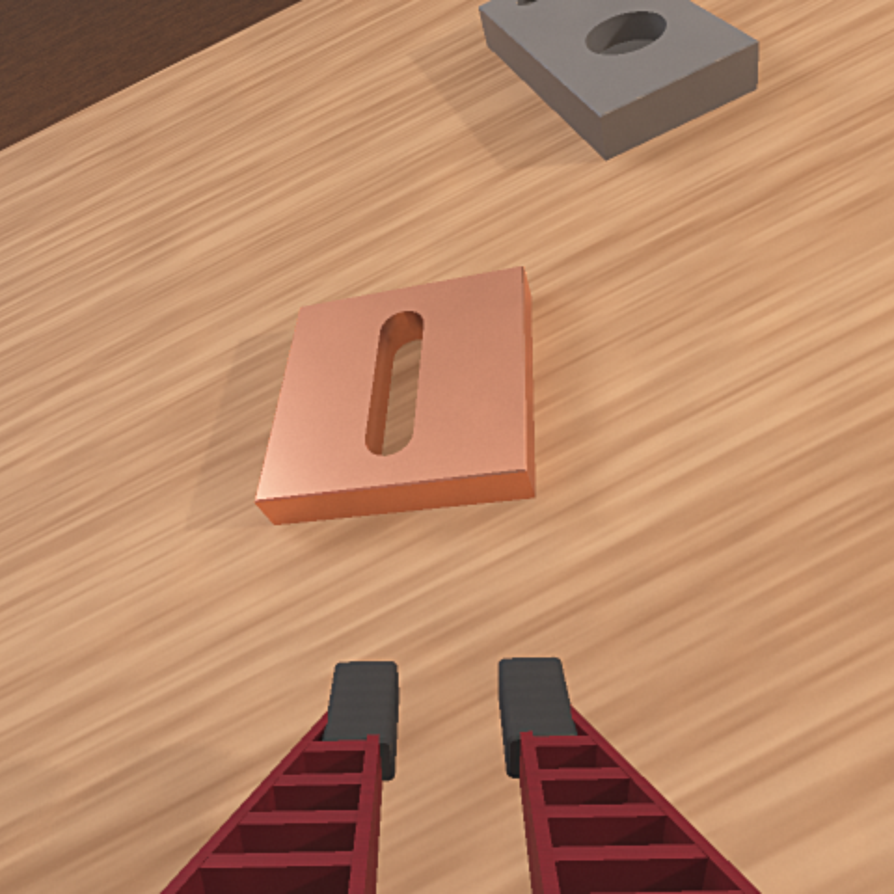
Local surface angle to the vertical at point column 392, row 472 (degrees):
90
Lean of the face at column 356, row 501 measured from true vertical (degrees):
0
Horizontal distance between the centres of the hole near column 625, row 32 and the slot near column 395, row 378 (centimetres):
16.3
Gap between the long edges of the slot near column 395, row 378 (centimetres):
1.3
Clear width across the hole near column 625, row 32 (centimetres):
2.8
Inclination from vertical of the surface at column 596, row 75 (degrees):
90
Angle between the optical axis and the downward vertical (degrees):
40
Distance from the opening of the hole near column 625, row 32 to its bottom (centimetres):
1.0
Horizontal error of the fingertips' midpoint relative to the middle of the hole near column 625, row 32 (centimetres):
24.4
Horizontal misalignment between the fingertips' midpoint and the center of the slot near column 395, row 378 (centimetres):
9.8
